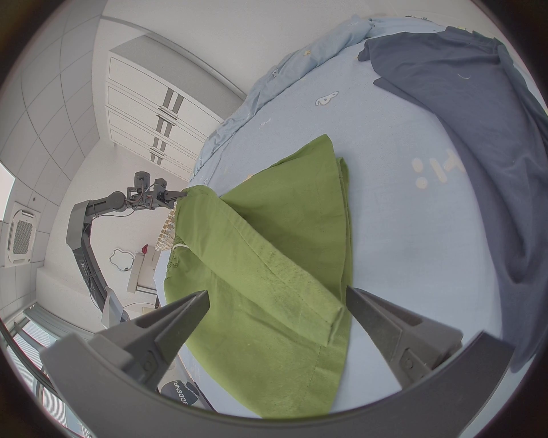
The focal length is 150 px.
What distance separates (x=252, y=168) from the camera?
1.050 ft

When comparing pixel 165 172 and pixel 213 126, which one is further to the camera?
pixel 165 172

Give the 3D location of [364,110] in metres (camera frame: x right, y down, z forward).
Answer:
(0.127, -0.150, 0.155)

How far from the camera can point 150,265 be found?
2.426 m

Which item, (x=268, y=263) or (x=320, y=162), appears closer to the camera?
(x=268, y=263)

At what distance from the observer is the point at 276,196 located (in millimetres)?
162

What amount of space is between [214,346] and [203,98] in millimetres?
1676

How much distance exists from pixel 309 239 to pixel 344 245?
0.103 feet

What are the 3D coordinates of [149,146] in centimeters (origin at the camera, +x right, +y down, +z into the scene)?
(-172.1, -102.4, 156.2)

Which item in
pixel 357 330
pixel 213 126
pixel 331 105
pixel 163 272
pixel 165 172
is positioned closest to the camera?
pixel 357 330

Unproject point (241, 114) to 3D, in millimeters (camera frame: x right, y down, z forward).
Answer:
(-160, -526, 636)

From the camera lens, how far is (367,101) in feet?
0.512

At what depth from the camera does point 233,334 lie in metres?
0.148

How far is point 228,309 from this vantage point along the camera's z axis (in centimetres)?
17.5

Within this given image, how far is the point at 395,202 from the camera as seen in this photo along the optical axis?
98mm

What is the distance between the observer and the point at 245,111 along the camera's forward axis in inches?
24.01

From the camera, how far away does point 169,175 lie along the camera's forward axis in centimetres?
223.7

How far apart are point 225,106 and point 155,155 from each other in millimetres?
1378

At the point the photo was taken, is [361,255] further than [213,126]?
No

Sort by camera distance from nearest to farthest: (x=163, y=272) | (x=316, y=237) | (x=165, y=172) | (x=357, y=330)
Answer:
(x=357, y=330) < (x=316, y=237) < (x=163, y=272) < (x=165, y=172)

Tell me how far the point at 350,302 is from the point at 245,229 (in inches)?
4.32

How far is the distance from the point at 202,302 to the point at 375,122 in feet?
0.810

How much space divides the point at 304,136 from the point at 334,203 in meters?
0.165
